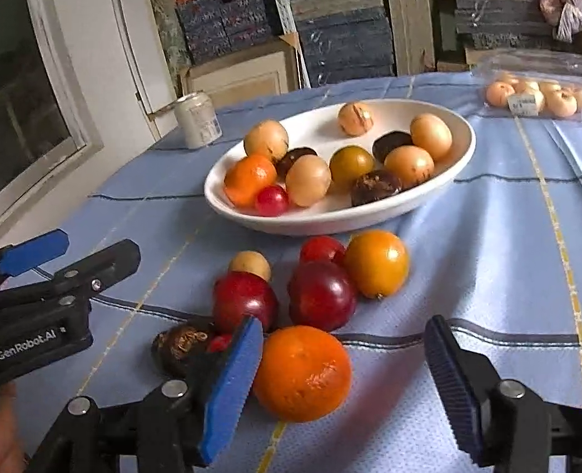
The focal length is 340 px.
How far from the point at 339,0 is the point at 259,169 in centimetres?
125.2

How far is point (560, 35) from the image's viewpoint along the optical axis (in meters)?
0.737

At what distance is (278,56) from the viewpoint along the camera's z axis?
128.1 cm

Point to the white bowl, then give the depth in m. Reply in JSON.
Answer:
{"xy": [342, 219], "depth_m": 0.212}

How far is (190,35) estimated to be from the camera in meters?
1.519

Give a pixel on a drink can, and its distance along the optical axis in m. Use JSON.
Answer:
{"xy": [198, 119], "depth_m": 0.517}

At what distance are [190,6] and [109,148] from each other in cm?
82.7

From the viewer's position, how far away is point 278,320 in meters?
0.203

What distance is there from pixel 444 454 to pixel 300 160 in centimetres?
22.9

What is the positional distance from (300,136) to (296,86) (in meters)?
1.060

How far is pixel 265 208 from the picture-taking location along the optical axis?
0.272 m

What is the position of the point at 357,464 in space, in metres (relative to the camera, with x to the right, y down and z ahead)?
(0.025, 0.099, 0.122)

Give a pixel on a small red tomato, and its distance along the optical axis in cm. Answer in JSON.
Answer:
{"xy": [321, 250], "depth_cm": 20.8}

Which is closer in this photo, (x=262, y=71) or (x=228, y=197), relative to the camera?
(x=228, y=197)

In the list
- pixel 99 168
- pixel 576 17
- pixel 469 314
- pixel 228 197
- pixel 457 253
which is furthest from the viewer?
pixel 99 168

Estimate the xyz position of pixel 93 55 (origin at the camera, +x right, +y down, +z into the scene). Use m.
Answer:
(-0.907, -0.778, 1.169)

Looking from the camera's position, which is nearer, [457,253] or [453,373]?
[453,373]

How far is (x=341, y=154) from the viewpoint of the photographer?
0.268 m

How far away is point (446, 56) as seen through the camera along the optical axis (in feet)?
3.793

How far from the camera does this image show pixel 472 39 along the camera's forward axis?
0.990 m

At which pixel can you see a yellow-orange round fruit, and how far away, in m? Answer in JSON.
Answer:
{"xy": [377, 263], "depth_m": 0.180}
